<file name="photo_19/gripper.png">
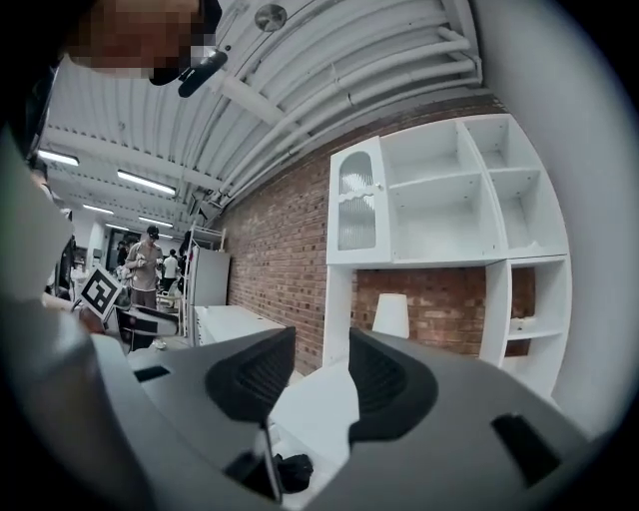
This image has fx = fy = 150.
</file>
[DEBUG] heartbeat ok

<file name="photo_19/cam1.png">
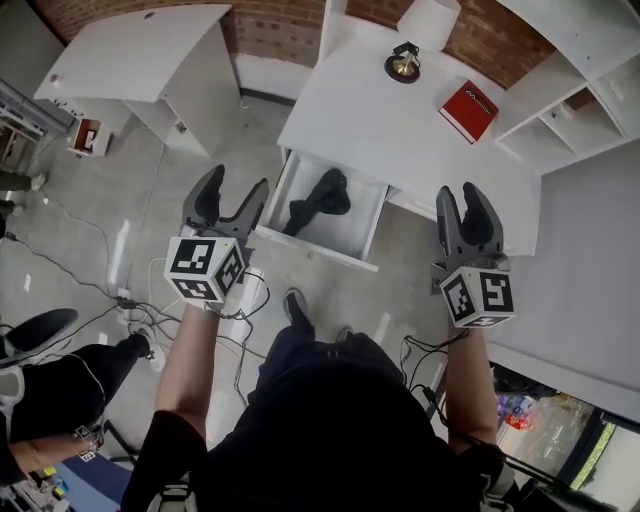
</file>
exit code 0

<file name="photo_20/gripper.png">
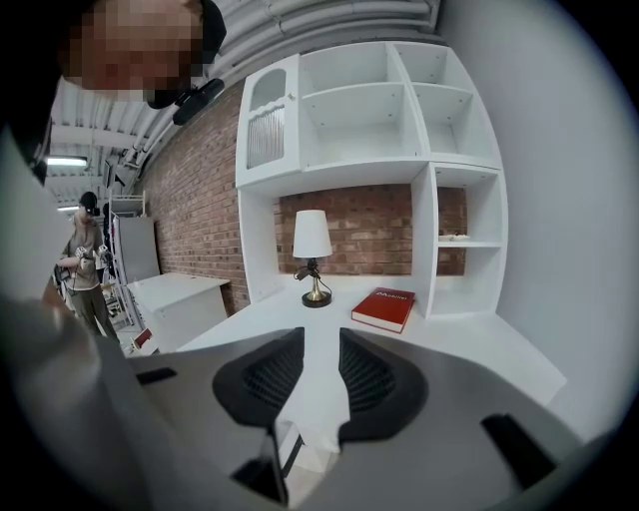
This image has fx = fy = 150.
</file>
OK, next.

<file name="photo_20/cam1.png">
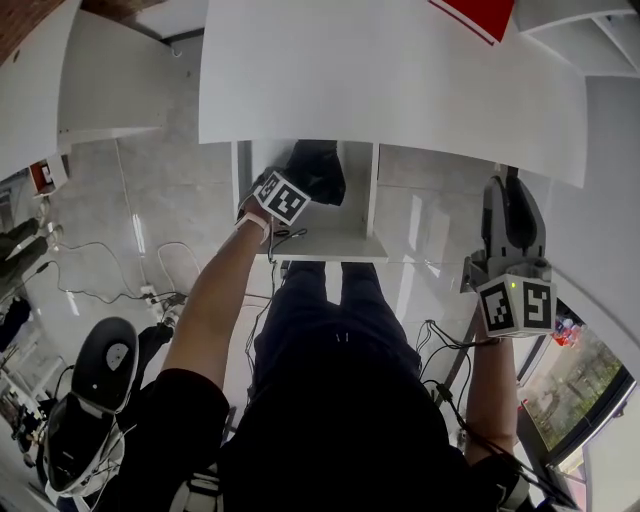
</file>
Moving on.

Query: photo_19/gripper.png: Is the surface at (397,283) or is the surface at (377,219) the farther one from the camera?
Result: Comparing the surface at (397,283) with the surface at (377,219), the object at greater depth is the surface at (397,283).
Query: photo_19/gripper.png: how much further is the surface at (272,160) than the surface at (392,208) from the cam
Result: Measured from the camera, the surface at (272,160) sits behind the surface at (392,208) by 98.9 cm.
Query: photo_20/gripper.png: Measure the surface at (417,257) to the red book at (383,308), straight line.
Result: Measured in 3D, the distance from the surface at (417,257) to the red book at (383,308) is 25.2 cm.
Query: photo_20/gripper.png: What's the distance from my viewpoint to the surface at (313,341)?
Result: Looking through the camera, the surface at (313,341) is about 39.1 cm away.
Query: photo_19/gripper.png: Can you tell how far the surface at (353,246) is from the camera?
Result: Seen from the camera, the surface at (353,246) lies at a depth of 64.0 cm.
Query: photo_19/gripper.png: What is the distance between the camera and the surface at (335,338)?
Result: The distance from the camera to the surface at (335,338) is 71.9 cm.
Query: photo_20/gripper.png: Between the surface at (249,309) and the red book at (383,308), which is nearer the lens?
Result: The nearer to the camera, of the red book at (383,308) and the surface at (249,309), is the red book at (383,308).
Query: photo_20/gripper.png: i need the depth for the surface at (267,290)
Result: The range from the camera to the surface at (267,290) is 73.2 cm.
